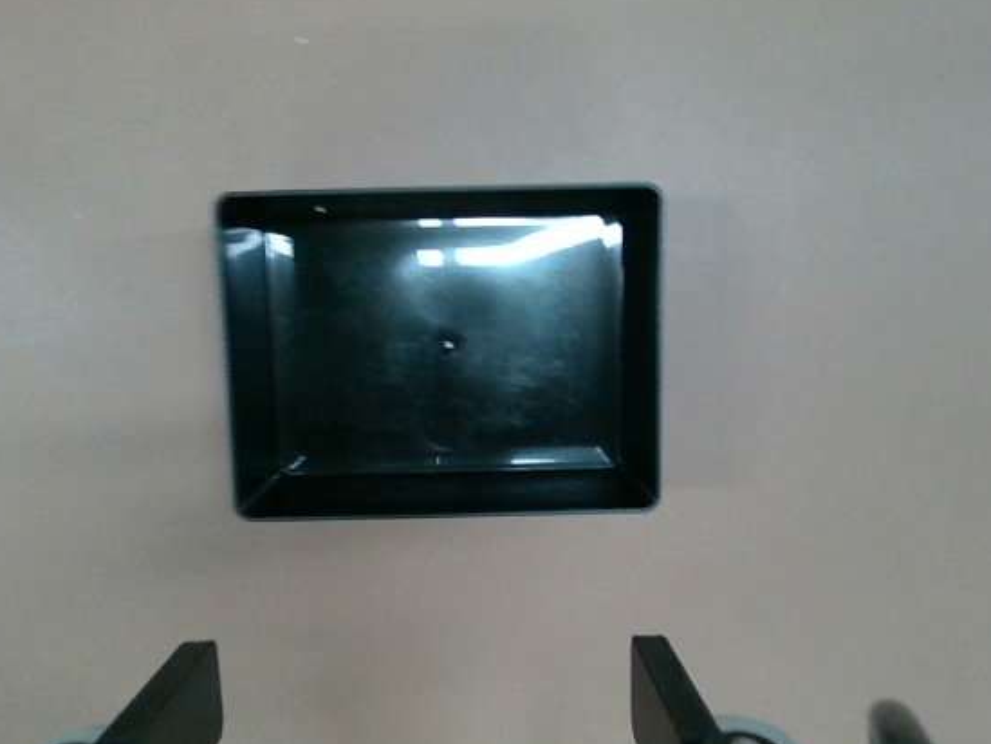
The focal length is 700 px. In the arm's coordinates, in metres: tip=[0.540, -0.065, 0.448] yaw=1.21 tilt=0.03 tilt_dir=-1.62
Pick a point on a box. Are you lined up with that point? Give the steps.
Box: pixel (242, 365)
Where the gripper would land: (467, 398)
Gap right in the image ≈ -0.171 m
Gap up in the image ≈ 0.038 m
Image right, in the arm's axes = (cos(yaw), sin(yaw)) = (cos(1.21), sin(1.21)) = (0.353, 0.936)
Image up, in the arm's axes = (-sin(yaw), cos(yaw)) = (-0.936, 0.353)
Move = gap right * image right + gap up * image up = -0.171 * (0.353, 0.936) + 0.038 * (-0.936, 0.353) = (-0.096, -0.147) m
New position = tip + move = (0.540, -0.065) + (-0.096, -0.147) = (0.444, -0.212) m
Length of the move = sqrt((-0.096)^2 + (-0.147)^2) = 0.176 m
Lined up (within 0.02 m)? 0.176 >= 0.02, so no
